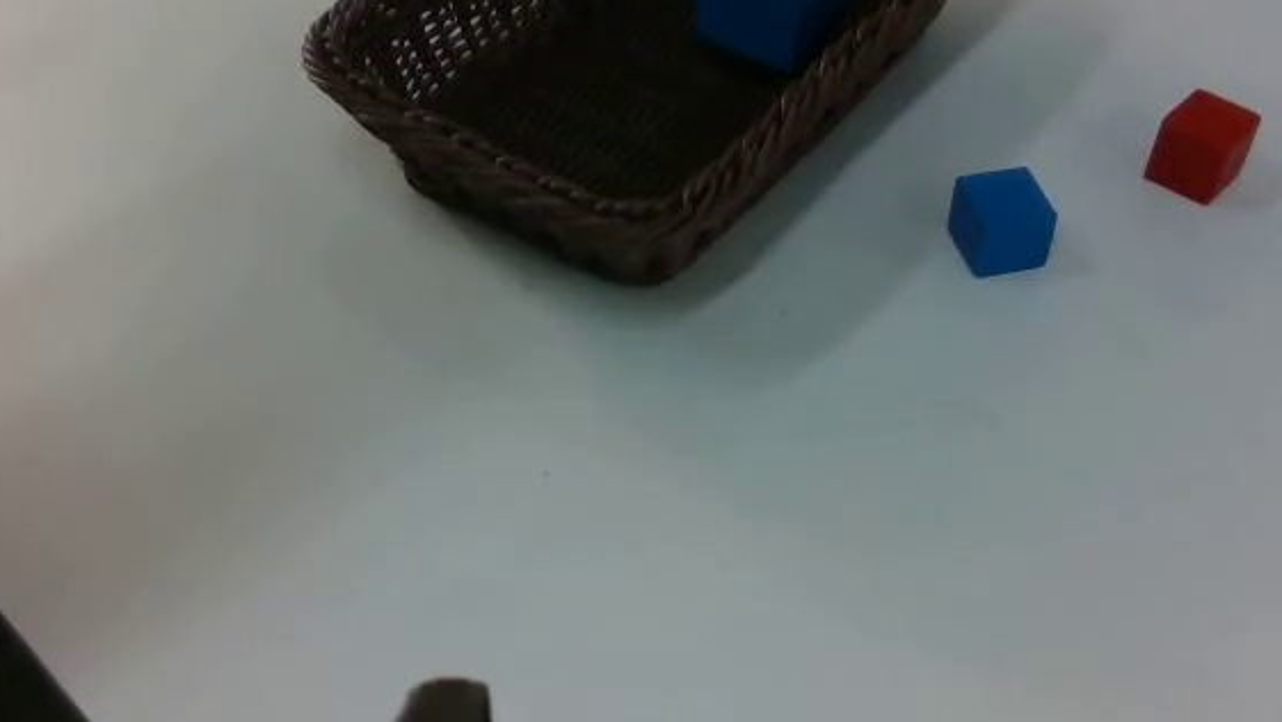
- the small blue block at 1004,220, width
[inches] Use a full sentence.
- From the image, the width of the small blue block at 1004,220 is estimated at 1.6 inches.
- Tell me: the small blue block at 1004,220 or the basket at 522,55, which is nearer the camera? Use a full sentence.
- Depth-wise, of the small blue block at 1004,220 and the basket at 522,55, the nearer is the small blue block.
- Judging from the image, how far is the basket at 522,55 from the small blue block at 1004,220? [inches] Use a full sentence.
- As the crow flies, the basket at 522,55 to the small blue block at 1004,220 is 9.2 inches.
